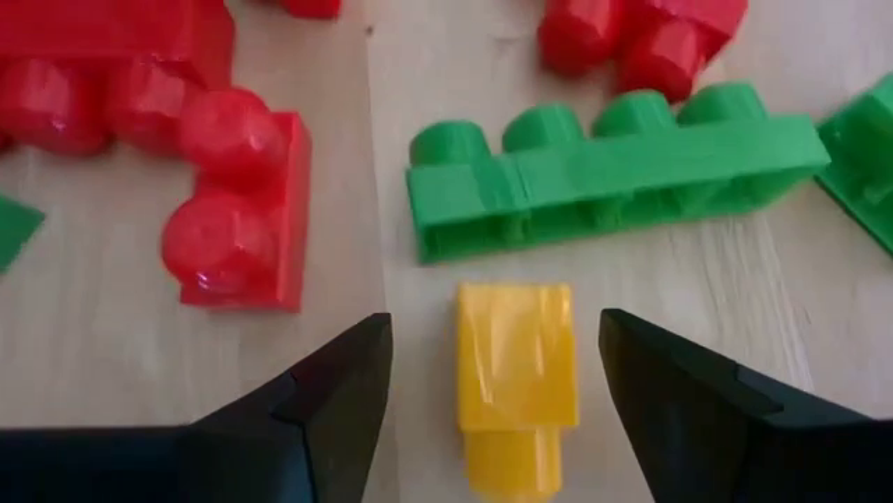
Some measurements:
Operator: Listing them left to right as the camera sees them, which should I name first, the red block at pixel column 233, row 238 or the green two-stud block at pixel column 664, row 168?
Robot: The red block
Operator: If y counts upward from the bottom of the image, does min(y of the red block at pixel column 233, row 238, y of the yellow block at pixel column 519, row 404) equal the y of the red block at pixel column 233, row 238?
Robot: No
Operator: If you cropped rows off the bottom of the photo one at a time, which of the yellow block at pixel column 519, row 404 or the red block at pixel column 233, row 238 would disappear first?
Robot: The yellow block
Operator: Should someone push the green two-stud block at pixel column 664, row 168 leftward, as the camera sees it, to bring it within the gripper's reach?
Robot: Yes
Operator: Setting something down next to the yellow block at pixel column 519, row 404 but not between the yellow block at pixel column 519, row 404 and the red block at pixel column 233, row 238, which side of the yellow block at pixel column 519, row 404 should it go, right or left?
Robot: Right
